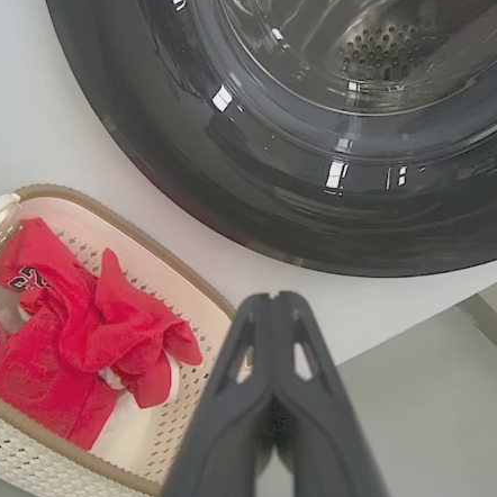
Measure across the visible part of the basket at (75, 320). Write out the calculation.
Physical size ≈ 24.5 cm
Edges: (4, 480), (121, 218)
Apparent size = √((121 - 4)² + (480 - 218)²) = 287 px
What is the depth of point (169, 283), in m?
0.58
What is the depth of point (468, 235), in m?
0.46
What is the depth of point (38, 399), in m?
0.44
